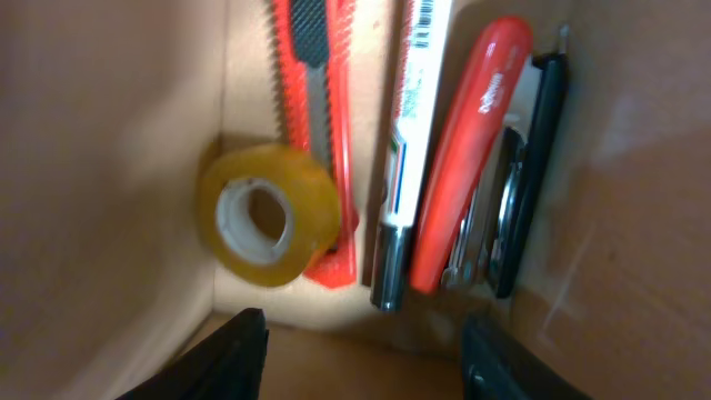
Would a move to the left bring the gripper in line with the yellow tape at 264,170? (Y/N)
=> Y
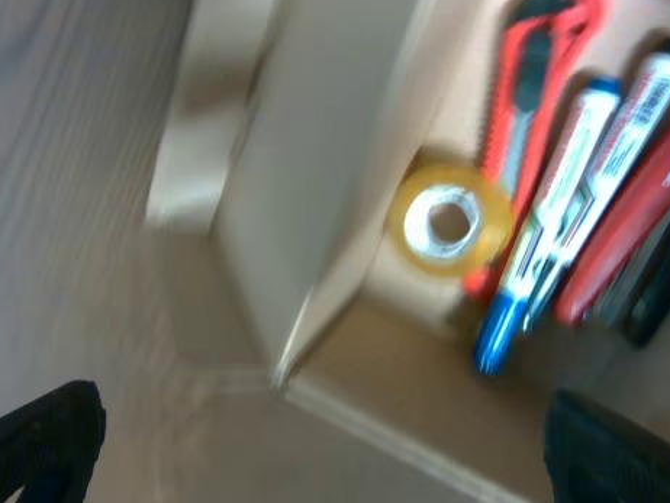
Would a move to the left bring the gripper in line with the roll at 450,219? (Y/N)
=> N
